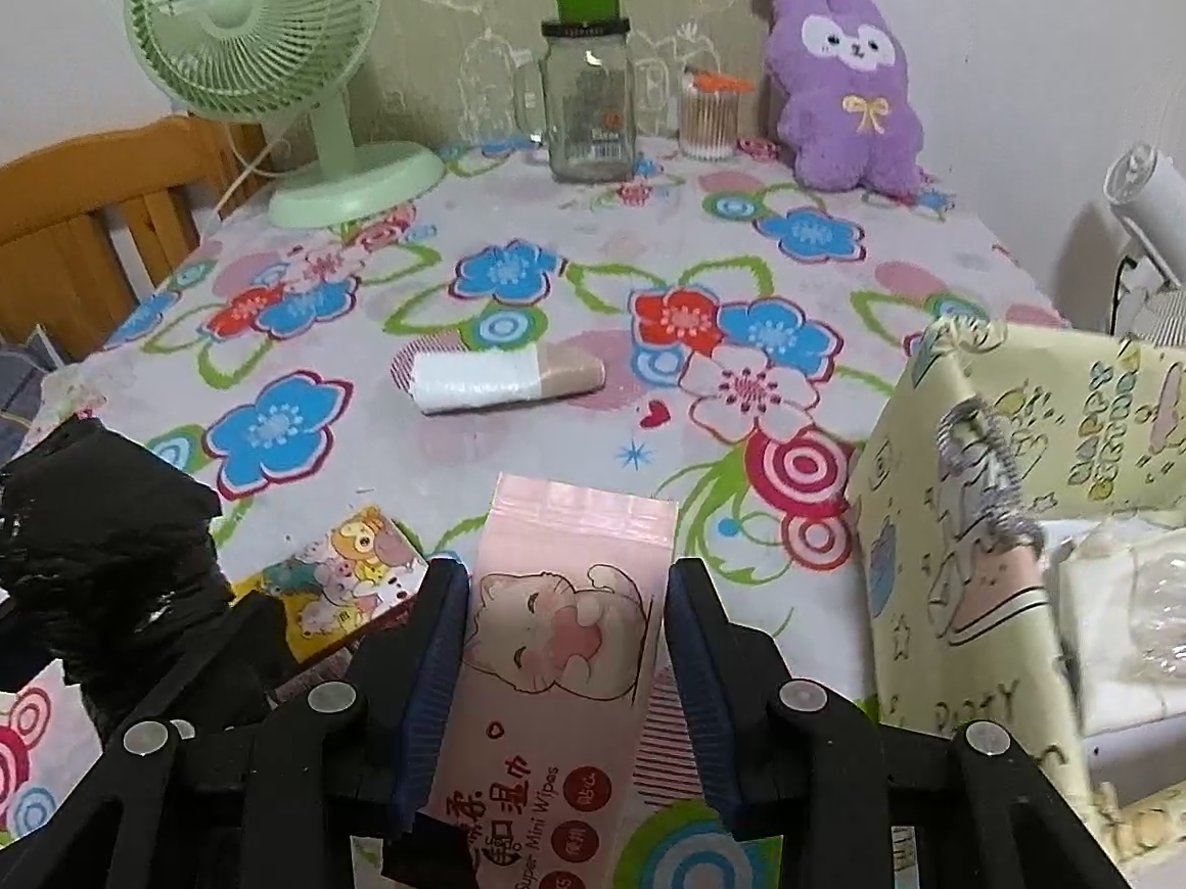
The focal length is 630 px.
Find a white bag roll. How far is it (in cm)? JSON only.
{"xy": [500, 374], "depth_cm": 29.3}
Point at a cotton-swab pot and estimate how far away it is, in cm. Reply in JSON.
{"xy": [715, 113], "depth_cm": 51.2}
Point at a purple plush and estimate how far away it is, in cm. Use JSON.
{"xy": [853, 98], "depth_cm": 44.3}
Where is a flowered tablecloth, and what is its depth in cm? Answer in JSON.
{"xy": [572, 292], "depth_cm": 37.6}
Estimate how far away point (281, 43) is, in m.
0.358
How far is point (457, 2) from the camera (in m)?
0.524
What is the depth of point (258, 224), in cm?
52.7
